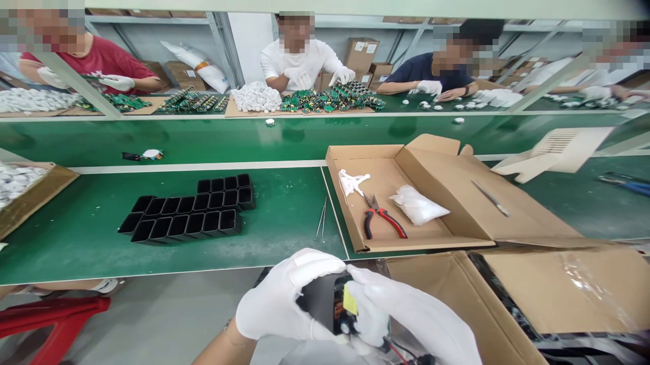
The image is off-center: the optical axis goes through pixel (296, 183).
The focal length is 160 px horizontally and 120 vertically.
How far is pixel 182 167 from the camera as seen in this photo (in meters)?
0.510

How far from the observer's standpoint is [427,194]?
0.452 meters

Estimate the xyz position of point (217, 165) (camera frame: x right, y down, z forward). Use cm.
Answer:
(-26.8, -8.2, 54.4)

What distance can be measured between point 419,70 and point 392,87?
0.209m

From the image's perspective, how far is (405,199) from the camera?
39.6 cm

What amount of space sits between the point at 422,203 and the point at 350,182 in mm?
180

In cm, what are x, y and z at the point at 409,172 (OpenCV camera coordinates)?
(34.8, -4.5, 49.9)

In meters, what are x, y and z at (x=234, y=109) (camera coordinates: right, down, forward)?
(-0.316, -0.500, 0.816)

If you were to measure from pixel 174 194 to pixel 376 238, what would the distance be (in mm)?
496

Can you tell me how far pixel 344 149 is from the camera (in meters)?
0.585

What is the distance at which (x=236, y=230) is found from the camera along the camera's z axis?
371mm

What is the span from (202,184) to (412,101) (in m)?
1.347

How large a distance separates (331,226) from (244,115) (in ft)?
2.520

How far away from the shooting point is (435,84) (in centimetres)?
88.2

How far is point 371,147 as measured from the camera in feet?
1.991

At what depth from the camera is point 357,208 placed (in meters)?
0.422

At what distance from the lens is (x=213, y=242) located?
36.3 centimetres

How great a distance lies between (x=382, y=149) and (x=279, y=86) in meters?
0.721
